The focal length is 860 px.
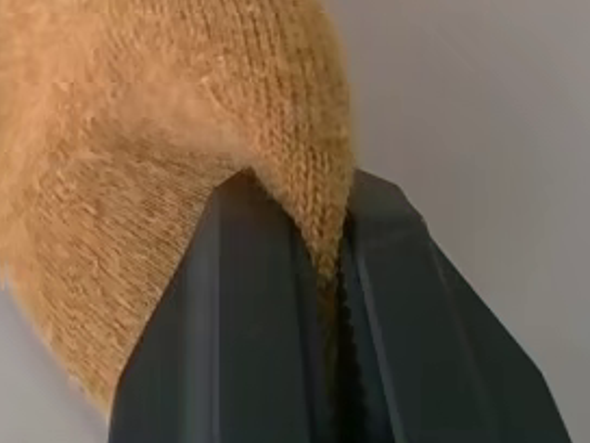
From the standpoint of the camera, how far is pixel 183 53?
0.298 ft

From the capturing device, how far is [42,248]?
127 millimetres

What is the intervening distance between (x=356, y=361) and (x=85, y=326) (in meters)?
0.07

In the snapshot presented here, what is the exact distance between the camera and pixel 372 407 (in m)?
0.07

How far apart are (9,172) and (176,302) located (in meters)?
0.08

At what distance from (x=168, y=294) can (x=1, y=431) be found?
7.9cm

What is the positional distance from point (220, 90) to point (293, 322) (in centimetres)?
2.8

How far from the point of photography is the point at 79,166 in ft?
0.38

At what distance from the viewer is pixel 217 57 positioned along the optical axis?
0.282 feet

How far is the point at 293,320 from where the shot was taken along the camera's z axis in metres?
0.07

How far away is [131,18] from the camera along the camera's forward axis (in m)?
0.10

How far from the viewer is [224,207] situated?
7.6 centimetres

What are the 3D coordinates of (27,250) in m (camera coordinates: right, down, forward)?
(-0.041, 0.005, 0.130)

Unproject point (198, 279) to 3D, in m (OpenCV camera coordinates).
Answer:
(-0.008, 0.005, 0.070)

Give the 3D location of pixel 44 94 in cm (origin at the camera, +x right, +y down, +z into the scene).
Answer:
(-3.8, -1.9, 12.6)

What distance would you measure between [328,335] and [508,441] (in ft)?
0.06

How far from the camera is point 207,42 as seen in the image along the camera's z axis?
3.44 inches
